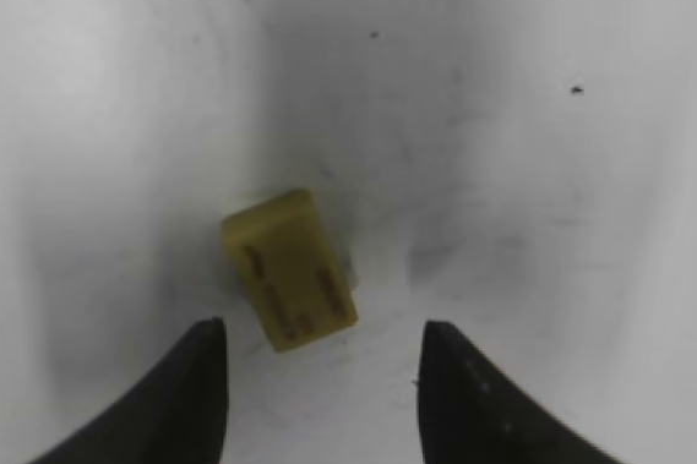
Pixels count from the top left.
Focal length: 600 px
the eraser located at (289,268) lateral displacement = left: 8 mm
Fingers up or down in cam image for the eraser located at (289,268) = up
end effector to the eraser located at (289,268) axial = 24 mm
